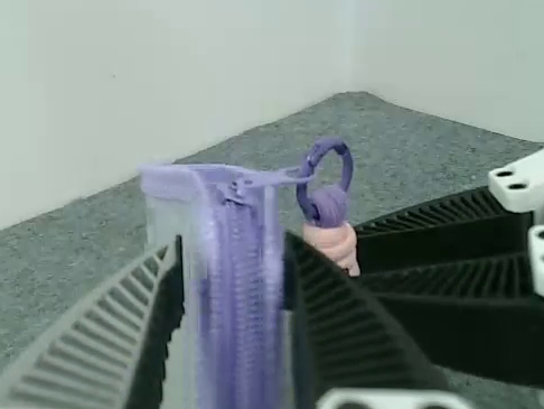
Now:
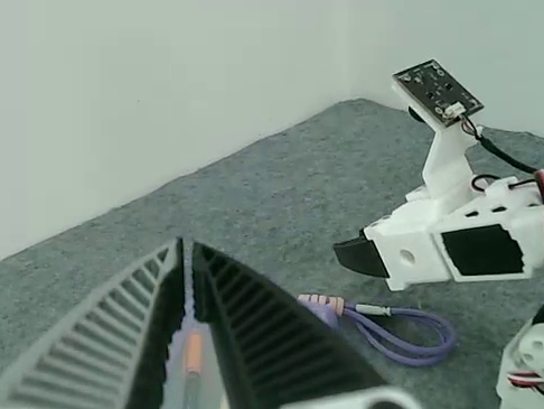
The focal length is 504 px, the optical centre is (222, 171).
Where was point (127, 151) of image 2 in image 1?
[96, 134]
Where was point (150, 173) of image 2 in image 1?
[123, 160]
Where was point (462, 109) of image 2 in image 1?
moved
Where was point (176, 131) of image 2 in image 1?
[155, 114]
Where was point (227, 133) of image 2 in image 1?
[213, 121]
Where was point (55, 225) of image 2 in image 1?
[5, 217]
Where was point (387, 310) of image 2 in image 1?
hidden
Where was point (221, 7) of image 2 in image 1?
out of view
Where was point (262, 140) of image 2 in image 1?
[251, 130]
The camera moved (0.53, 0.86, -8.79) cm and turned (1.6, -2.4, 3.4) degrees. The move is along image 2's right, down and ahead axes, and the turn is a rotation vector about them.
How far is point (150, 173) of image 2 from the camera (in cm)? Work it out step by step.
Same point in image 1: (123, 160)
Lens distortion: small
With the camera's turn undone = (123, 160) rotated by (-1.6, 2.4, -3.4) degrees = (145, 179)
Parallax in y = 179 − 173 = 6 px, too small to triangulate
Depth ≈ 70.5 cm
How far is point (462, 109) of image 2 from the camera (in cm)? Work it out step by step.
Same point in image 1: it moved, so can't triangulate
Depth ≈ 26.6 cm
